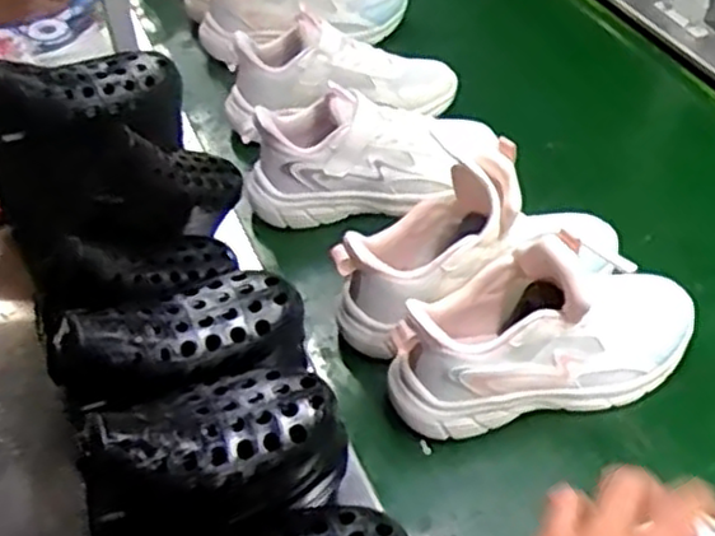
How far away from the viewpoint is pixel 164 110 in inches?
26.55

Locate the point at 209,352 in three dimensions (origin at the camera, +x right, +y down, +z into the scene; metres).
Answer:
(-0.090, 0.051, 0.535)

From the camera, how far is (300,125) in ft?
2.611

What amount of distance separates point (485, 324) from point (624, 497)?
11.00 inches

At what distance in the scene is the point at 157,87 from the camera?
2.229 feet

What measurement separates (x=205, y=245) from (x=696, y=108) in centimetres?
62.3

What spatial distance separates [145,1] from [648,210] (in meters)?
0.741

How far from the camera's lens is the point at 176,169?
64.1 cm

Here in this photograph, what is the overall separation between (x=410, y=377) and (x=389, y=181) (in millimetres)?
239

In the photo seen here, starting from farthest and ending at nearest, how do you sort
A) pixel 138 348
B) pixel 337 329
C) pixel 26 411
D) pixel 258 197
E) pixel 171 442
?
pixel 258 197
pixel 337 329
pixel 26 411
pixel 138 348
pixel 171 442

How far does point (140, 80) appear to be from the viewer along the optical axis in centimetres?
69.1

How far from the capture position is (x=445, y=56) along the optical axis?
3.357ft

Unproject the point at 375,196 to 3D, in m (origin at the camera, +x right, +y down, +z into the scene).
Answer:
(0.018, -0.069, 0.811)

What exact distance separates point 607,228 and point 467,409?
0.724 ft

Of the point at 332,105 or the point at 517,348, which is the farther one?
the point at 332,105

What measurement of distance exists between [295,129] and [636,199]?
1.176 ft

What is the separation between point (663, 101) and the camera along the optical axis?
38.71 inches

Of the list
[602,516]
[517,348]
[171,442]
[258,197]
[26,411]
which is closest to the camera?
[602,516]

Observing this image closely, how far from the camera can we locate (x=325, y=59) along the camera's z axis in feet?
2.792

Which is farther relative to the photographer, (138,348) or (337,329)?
(337,329)

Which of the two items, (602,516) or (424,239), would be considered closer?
(602,516)

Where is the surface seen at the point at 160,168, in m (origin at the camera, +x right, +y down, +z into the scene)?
(-0.142, -0.072, 0.626)

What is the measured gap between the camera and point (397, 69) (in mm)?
893
